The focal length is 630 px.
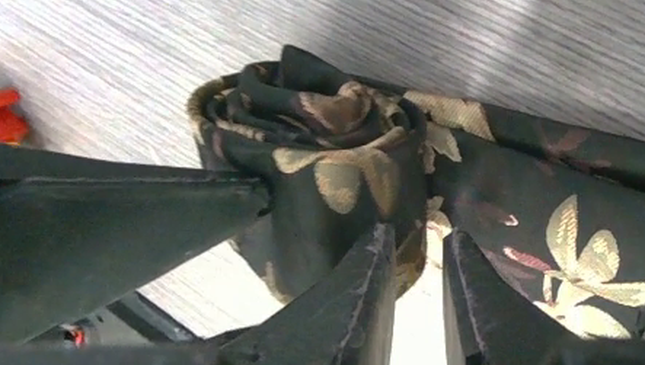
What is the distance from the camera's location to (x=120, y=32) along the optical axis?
9.98 inches

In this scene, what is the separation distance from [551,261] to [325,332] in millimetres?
98

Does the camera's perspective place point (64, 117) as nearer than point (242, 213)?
No

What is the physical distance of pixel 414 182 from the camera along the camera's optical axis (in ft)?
0.519

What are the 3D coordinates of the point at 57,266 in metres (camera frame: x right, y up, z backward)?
(-0.059, -0.019, -0.155)

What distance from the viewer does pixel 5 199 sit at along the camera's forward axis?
0.137m

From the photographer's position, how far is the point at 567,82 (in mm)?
148

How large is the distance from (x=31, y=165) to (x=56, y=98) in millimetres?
181

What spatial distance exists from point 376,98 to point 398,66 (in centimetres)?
1.8

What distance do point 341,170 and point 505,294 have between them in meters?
0.061

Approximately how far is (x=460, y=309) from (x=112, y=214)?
89 mm

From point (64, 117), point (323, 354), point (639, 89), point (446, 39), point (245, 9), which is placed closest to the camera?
point (323, 354)

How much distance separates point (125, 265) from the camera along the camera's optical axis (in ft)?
0.537

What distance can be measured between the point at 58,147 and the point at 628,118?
0.276m

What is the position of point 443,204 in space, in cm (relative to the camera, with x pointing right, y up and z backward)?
(3.7, -0.7, -18.6)

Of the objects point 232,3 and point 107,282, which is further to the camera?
point 232,3

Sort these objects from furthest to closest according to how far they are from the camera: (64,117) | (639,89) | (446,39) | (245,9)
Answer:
(64,117) → (245,9) → (446,39) → (639,89)

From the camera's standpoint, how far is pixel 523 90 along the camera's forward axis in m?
0.158

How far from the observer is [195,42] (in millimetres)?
229

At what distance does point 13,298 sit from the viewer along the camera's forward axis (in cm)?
15.6

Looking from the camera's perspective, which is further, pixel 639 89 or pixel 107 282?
pixel 107 282

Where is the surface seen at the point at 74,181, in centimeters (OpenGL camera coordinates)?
(-5.1, 0.0, -14.4)

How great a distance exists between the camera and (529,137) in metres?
0.160
